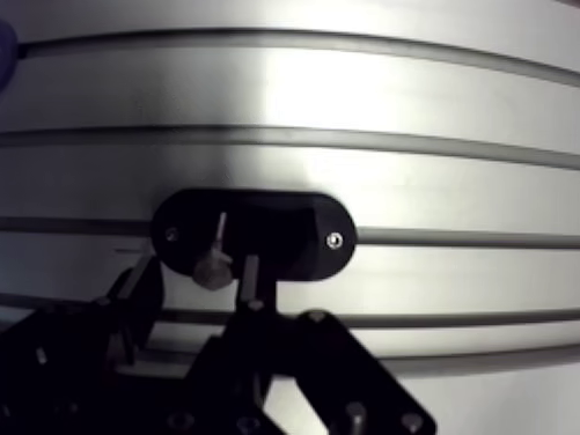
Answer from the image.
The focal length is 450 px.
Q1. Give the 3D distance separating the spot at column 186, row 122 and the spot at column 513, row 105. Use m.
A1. 0.175 meters

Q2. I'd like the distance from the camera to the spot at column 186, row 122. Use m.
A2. 0.215 meters

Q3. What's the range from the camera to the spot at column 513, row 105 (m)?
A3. 0.217 meters

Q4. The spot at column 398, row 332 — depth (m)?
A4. 0.245 meters

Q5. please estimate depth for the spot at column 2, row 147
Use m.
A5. 0.214 meters

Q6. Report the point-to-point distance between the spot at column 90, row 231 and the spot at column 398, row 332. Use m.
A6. 0.184 meters

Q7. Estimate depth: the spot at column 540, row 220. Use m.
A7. 0.232 meters

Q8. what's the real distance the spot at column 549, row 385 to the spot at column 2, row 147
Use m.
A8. 0.374 meters

